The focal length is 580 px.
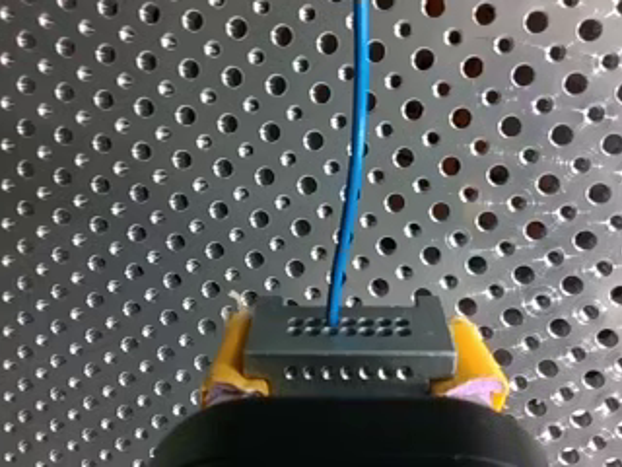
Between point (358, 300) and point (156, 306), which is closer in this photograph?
point (358, 300)

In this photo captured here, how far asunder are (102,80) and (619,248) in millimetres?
238

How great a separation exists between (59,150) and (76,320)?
3.43 inches

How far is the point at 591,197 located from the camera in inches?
9.38

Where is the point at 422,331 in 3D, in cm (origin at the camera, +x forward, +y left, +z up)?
(11.6, -2.2, -2.0)

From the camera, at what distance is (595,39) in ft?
0.728

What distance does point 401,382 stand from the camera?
0.113m

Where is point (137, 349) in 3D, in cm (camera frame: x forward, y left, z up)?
(30.6, 9.0, -6.0)

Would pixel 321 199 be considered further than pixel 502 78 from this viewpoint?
Yes

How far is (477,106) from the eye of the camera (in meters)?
0.238

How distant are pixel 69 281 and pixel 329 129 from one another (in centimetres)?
15.7

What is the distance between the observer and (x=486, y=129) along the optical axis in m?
0.239

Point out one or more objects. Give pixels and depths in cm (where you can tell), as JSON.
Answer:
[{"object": "dark grey connector", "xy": [345, 341], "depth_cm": 11.5}, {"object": "thin blue cable", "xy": [354, 146]}, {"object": "perforated table", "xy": [607, 195], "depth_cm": 23.4}]

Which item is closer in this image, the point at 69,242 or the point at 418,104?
the point at 418,104

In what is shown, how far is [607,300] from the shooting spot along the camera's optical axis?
0.243 metres

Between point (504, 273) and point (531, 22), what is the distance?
10.2cm

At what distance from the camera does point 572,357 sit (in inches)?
9.96

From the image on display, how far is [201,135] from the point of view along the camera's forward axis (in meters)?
0.270
